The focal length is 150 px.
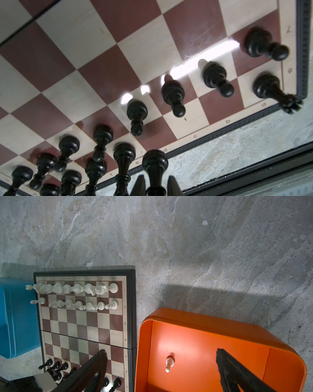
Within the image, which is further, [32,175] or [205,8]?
[32,175]

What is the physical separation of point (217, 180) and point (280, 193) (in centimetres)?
11.7

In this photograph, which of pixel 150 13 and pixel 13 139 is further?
pixel 13 139

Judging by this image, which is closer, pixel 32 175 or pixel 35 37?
pixel 35 37

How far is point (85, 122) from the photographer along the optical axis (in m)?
0.119

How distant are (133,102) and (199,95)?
50mm

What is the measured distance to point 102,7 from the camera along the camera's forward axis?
81mm

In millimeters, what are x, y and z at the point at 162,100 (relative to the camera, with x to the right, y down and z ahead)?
(5, 2, 115)

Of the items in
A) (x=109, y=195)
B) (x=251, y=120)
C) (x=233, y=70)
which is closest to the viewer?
(x=233, y=70)

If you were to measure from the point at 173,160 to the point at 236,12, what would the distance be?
0.150 m

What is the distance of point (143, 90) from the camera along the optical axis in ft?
0.358

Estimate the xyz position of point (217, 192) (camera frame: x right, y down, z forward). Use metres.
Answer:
(0.088, 0.129, 0.224)

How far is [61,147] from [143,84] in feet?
0.266

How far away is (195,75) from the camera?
107mm

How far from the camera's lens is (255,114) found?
132 millimetres

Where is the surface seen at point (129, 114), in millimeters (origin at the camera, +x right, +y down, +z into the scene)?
(-20, 11, 112)

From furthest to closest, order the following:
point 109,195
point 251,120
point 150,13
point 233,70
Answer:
point 109,195
point 251,120
point 233,70
point 150,13

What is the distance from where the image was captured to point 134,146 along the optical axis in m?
0.138

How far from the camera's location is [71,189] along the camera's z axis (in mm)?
139

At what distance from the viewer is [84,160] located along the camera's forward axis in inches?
5.55

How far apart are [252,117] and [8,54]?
0.182 meters

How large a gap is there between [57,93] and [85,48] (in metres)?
0.038

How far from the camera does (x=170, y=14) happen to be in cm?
8.6
